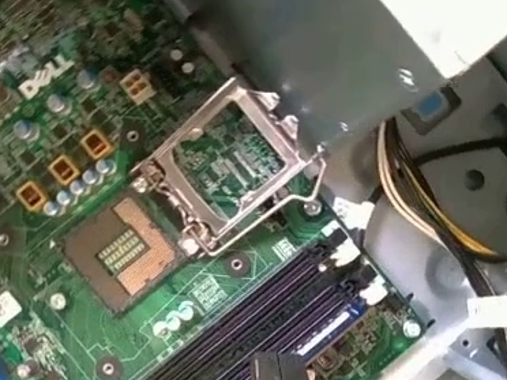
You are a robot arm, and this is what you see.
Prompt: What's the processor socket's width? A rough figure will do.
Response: 4 cm

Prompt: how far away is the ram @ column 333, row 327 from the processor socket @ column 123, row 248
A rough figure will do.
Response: 10 cm

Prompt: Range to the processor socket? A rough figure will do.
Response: 24 cm

